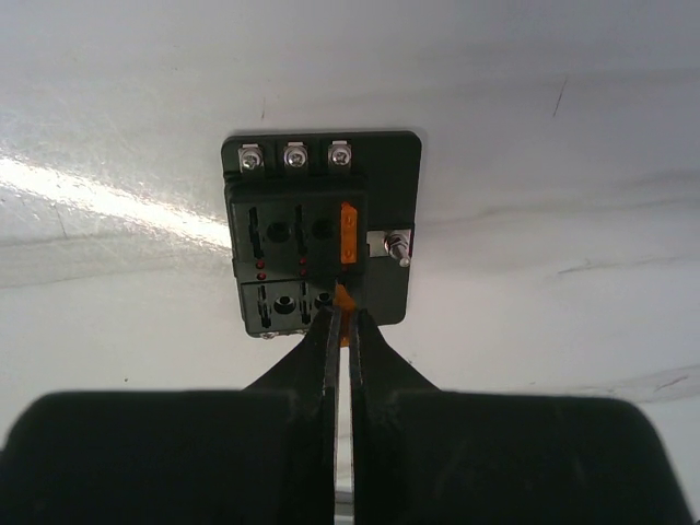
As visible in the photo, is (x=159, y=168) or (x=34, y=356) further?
(x=34, y=356)

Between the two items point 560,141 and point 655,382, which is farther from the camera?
point 655,382

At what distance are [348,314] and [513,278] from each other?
0.102 meters

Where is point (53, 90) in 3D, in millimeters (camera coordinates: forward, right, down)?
(131, -93, -54)

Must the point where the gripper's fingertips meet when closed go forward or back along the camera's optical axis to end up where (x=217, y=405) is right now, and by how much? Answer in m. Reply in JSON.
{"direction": "back", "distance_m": 0.116}

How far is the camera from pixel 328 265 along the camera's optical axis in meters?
0.157

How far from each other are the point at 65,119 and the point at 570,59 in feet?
0.570

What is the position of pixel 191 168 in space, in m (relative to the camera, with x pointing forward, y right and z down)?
(0.150, -0.057, -0.034)

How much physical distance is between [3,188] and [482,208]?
6.90 inches

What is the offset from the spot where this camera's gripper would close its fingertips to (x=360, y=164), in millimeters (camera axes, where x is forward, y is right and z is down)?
(6, 8, -54)

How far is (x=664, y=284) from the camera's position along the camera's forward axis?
22.0 cm

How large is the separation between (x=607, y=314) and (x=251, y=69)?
208 mm

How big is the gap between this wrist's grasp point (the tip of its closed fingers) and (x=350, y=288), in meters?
0.019

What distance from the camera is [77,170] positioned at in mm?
144

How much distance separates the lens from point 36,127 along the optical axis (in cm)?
13.6

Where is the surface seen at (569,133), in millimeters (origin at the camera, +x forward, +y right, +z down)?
(168, 85, -52)

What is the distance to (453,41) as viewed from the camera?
14.4 centimetres

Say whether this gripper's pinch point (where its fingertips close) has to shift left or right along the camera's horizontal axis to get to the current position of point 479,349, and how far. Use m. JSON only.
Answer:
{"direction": "right", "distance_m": 0.071}

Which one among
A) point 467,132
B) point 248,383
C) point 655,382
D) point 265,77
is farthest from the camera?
point 655,382

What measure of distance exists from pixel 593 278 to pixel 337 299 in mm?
136

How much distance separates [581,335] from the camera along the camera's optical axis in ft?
0.751

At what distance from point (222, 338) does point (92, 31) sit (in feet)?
0.399

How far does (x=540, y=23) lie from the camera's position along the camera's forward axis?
0.478 ft

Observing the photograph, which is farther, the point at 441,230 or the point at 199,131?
the point at 441,230

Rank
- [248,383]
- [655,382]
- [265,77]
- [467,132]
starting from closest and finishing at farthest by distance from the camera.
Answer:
[265,77], [467,132], [248,383], [655,382]

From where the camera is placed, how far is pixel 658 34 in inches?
6.09

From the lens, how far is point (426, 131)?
0.158 metres
